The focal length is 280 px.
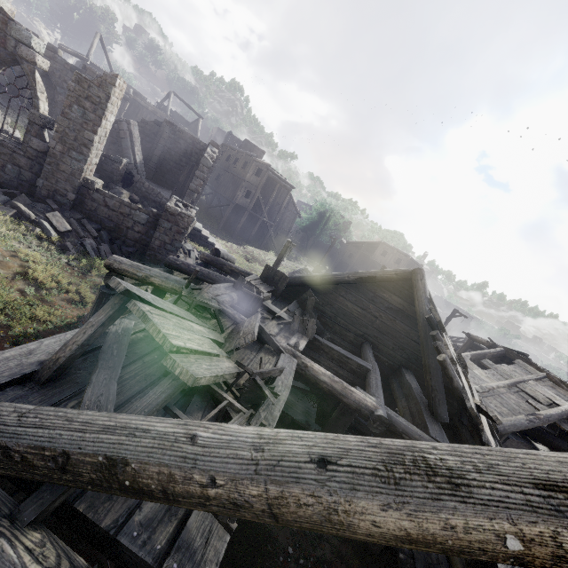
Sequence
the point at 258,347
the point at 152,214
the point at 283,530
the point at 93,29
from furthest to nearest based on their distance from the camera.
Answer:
the point at 93,29 → the point at 152,214 → the point at 283,530 → the point at 258,347

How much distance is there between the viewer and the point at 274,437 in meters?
1.54

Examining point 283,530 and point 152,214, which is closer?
point 283,530

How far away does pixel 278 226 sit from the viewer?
4156 centimetres

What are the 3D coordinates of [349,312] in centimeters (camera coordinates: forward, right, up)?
(1057, 243, -107)

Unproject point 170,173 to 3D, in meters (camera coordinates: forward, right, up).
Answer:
(29.95, -11.93, 11.65)

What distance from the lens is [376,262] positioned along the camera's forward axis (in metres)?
43.4

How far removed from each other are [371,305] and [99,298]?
8475mm

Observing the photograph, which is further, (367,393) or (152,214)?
(152,214)

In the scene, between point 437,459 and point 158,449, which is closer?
point 437,459

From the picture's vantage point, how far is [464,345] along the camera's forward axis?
19.6 metres

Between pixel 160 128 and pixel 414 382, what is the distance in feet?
103

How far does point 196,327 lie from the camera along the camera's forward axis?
4.23m

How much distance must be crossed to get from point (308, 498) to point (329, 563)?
717cm

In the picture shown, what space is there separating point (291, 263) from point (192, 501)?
133 ft

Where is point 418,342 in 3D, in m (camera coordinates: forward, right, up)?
(10.16, 4.81, -2.08)

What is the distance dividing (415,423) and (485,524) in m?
7.18

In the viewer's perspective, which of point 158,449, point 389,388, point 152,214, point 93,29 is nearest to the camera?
point 158,449

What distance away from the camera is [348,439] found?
150 centimetres

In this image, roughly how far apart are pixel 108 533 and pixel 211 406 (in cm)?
159

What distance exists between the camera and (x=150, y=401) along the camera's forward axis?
2.44 metres

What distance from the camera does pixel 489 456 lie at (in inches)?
52.1

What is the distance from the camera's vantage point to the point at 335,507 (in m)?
1.29
